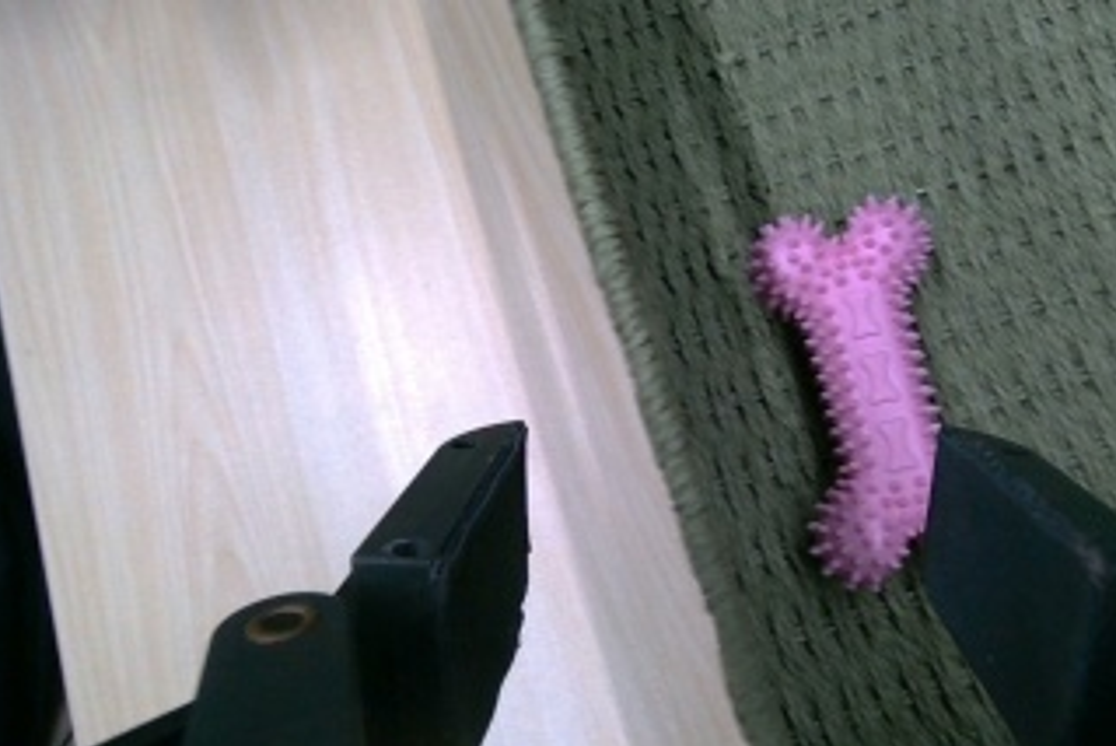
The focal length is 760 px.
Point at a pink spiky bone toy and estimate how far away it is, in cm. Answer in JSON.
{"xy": [865, 376], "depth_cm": 22.4}
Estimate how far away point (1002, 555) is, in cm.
8.3
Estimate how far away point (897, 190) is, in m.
0.264
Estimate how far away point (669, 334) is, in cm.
26.5
